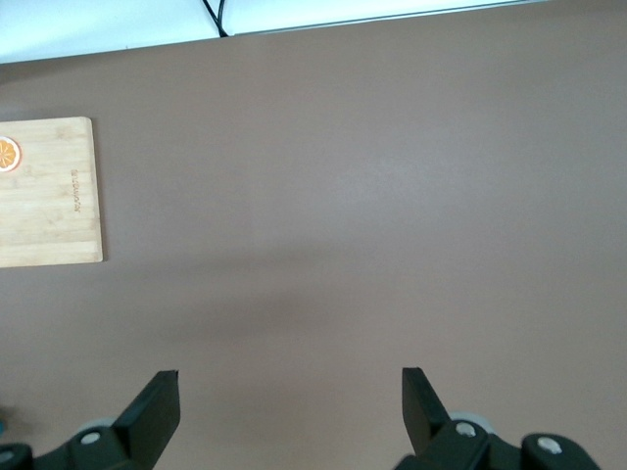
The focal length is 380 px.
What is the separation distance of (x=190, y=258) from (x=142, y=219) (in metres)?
0.103

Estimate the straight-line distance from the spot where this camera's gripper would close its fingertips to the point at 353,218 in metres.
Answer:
0.464

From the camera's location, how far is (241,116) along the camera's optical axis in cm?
61.3

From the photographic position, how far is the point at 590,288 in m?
0.602

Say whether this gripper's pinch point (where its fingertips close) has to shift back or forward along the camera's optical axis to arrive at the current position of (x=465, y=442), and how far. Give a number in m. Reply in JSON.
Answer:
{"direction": "back", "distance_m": 0.066}

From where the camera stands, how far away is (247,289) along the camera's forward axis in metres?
0.629

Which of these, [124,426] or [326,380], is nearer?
[124,426]

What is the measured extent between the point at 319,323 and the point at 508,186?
1.231ft

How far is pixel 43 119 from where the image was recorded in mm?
616

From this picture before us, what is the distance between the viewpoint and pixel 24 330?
65.1 cm

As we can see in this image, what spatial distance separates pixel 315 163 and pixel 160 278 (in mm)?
324

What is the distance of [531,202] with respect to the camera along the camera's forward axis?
599 mm

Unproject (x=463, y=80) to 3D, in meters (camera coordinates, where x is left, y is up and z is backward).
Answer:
(-0.233, 0.246, -0.594)

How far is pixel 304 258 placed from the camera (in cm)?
62.2

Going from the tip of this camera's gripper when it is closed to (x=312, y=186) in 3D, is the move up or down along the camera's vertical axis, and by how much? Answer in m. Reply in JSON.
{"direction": "up", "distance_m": 0.141}

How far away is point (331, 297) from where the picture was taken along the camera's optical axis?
62.3 cm

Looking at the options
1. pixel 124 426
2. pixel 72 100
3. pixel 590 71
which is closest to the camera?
pixel 124 426

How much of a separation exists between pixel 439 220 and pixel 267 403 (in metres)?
0.417

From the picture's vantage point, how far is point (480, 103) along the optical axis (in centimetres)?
59.5

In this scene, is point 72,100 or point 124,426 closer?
point 124,426

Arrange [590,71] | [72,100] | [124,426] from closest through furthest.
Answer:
[124,426] → [590,71] → [72,100]

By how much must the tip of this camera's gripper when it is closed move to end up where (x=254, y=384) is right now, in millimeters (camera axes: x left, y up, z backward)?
(93, -190, -474)

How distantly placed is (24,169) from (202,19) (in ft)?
1.259

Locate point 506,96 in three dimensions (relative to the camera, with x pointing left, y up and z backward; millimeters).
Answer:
(-301, 221, -592)

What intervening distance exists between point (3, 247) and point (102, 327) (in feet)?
0.691

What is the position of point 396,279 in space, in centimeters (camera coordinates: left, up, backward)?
(-13.0, -7.0, -61.6)
